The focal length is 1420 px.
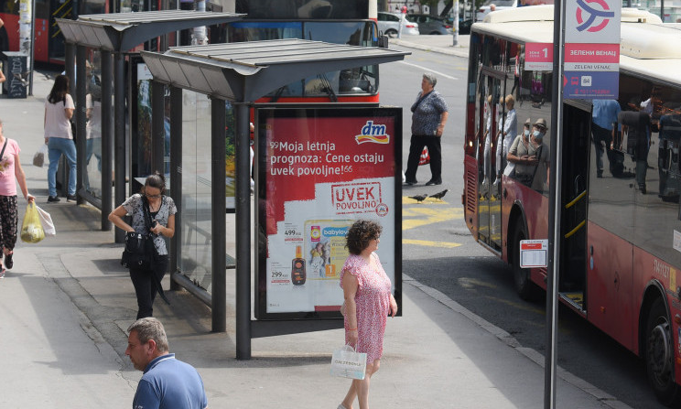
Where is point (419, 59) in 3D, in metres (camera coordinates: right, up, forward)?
(2.55, 4.67, 45.72)

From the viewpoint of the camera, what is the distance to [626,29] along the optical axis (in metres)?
12.8

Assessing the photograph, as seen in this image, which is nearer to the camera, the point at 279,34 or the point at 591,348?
the point at 591,348

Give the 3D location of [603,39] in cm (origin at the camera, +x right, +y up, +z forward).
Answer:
(169, 106, 905)

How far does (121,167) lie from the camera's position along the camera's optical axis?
16509 mm

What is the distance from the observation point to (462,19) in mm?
65597

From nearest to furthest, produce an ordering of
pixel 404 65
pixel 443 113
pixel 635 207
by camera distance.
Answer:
1. pixel 635 207
2. pixel 443 113
3. pixel 404 65

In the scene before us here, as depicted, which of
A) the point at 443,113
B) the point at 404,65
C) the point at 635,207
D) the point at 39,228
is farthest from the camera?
the point at 404,65

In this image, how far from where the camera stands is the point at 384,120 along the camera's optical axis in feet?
38.7

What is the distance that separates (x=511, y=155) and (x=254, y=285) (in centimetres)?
418

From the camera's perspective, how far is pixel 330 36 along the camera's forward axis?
22.5m

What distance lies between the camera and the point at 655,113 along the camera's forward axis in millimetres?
10976

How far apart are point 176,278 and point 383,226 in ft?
9.69

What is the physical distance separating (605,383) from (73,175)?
32.0 ft

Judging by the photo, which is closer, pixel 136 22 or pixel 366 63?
pixel 366 63

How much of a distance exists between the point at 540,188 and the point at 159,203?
3937 millimetres

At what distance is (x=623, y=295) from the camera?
11707mm

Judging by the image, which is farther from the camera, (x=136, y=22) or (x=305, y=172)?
(x=136, y=22)

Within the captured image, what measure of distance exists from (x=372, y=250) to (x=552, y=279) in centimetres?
131

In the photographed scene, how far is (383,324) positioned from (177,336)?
10.8 ft

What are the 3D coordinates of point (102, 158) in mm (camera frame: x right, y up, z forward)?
(-2874, 556, 17331)

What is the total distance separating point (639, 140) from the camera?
36.9 ft

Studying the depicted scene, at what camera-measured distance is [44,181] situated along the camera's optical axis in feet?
69.0
